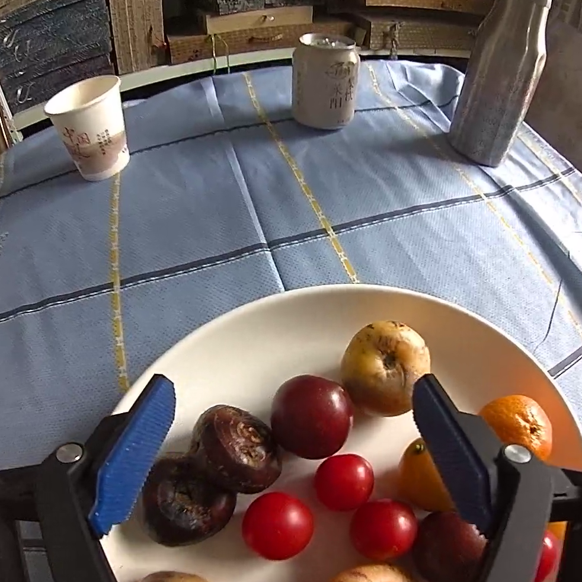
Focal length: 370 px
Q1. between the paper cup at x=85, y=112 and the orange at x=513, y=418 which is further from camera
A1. paper cup

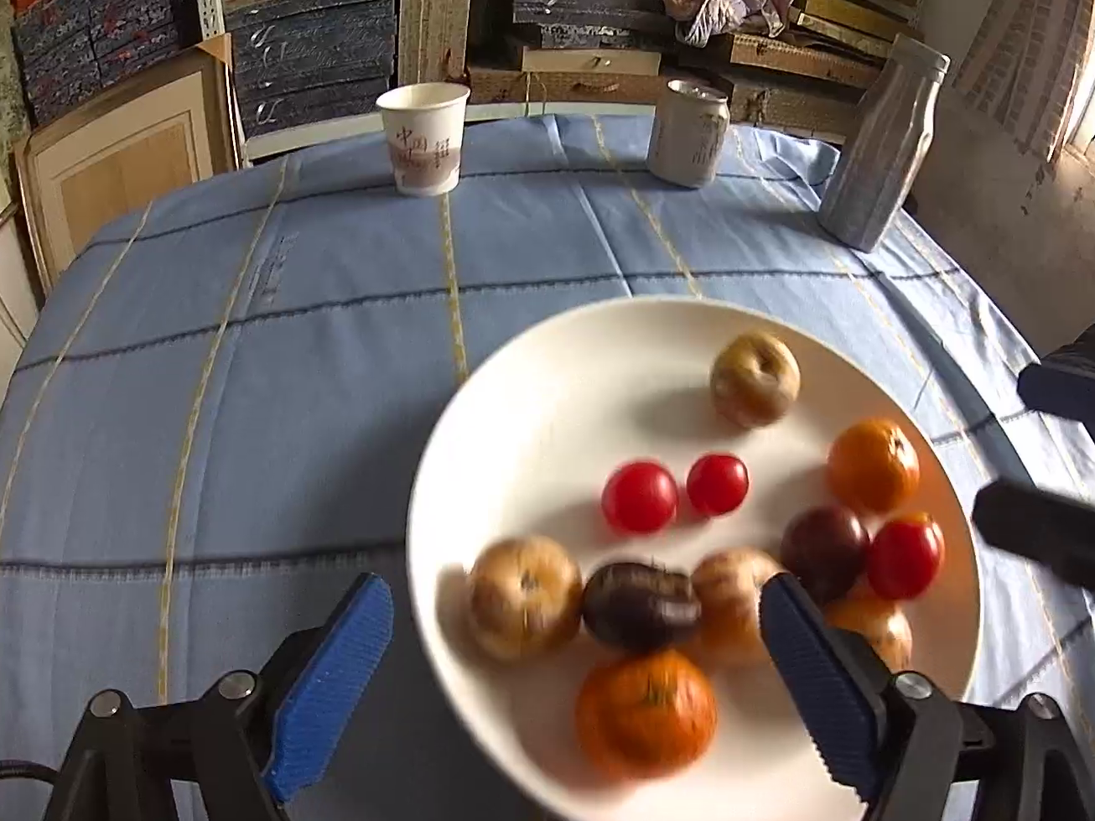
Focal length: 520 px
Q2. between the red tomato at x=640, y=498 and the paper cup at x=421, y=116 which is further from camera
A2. paper cup

